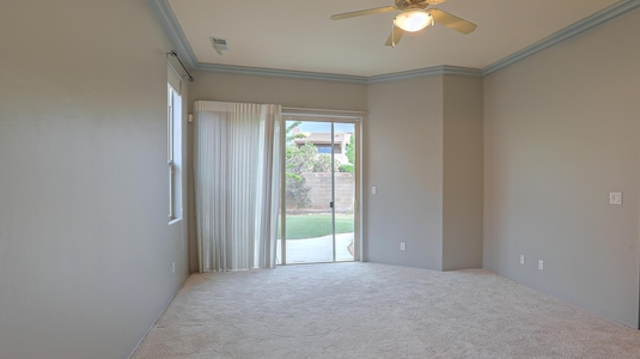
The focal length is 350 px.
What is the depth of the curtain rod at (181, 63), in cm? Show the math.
Opposite edges: (169, 50), (194, 79)
Actual span ≈ 41.9 cm
Span in pixels = √((194 − 169)² + (79 − 50)²) = 38 px
Distance = focal length × actual span / span in pixels = 350 × 41.9 / 38 = 385.9 cm
